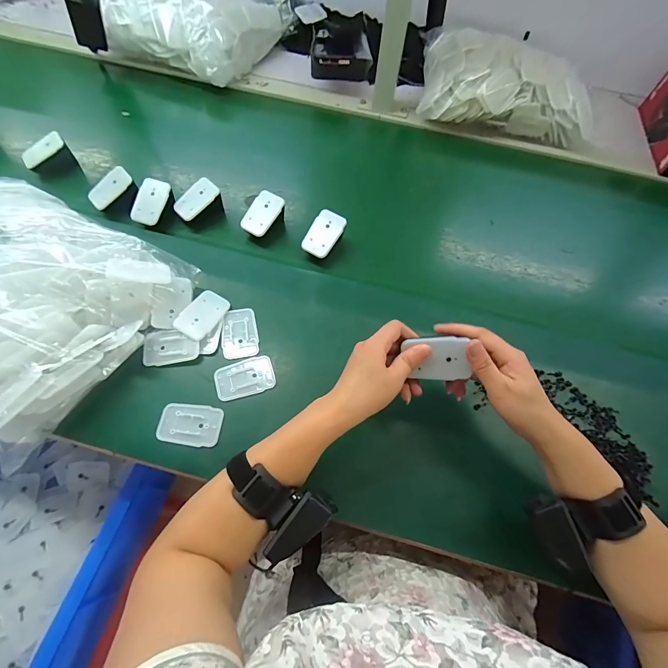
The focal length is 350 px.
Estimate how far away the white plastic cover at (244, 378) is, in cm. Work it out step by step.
Edges: (215, 386), (273, 370)
Physical size ≈ 7.5 cm
Apparent size = √((273 − 215)² + (386 − 370)²) = 60 px
Depth = focal length × physical size ÷ apparent size = 350 × 7.5 ÷ 60 = 43.8 cm
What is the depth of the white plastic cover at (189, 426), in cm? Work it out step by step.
Edges: (157, 425), (222, 425)
Physical size ≈ 7.4 cm
Apparent size = 222 − 157 = 65 px
Depth = focal length × physical size ÷ apparent size = 350 × 7.4 ÷ 65 = 39.8 cm
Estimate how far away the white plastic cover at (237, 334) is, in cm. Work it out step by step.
Edges: (240, 308), (240, 359)
Physical size ≈ 6.6 cm
Apparent size = 359 − 308 = 51 px
Depth = focal length × physical size ÷ apparent size = 350 × 6.6 ÷ 51 = 45.3 cm
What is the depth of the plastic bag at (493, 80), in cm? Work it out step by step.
Edges: (423, 68), (590, 103)
Physical size ≈ 32.5 cm
Apparent size = √((590 − 423)² + (103 − 68)²) = 171 px
Depth = focal length × physical size ÷ apparent size = 350 × 32.5 ÷ 171 = 66.5 cm
